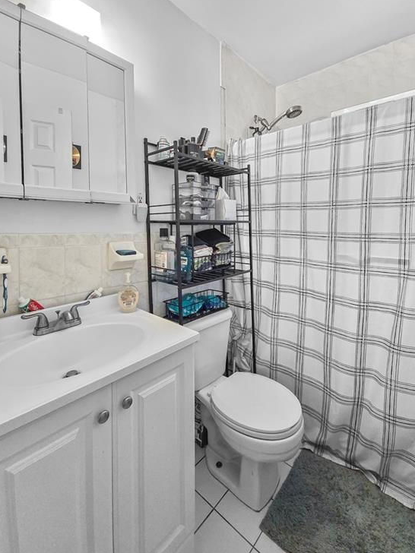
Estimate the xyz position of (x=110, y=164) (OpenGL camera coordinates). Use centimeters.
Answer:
(-41, 47, -120)

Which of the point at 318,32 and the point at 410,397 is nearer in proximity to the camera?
the point at 410,397

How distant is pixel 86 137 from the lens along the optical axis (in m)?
1.12

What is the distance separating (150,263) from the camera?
1.45 metres

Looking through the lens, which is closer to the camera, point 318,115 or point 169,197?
point 169,197

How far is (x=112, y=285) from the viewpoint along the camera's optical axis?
4.23 feet

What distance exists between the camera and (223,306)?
1.66m

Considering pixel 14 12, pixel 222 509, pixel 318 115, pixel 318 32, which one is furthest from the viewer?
pixel 318 115

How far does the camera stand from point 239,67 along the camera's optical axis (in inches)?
74.6

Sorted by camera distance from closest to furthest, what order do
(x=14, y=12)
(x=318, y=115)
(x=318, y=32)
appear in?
1. (x=14, y=12)
2. (x=318, y=32)
3. (x=318, y=115)

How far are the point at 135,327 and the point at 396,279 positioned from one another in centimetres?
116

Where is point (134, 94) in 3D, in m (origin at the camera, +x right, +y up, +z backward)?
(-0.33, 0.82, -1.28)

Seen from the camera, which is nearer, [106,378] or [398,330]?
[106,378]

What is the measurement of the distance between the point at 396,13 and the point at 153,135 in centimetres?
148

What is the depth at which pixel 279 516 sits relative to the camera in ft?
4.07

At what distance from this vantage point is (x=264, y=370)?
1.80m

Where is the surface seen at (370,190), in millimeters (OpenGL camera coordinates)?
(763, 404, -1336)

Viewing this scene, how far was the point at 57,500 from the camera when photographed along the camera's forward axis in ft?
2.24

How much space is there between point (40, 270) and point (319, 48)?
6.88 feet

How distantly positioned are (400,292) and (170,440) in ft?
3.77

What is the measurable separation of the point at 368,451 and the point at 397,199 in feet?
4.02

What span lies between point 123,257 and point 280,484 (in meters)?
1.31

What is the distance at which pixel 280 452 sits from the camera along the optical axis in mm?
1134
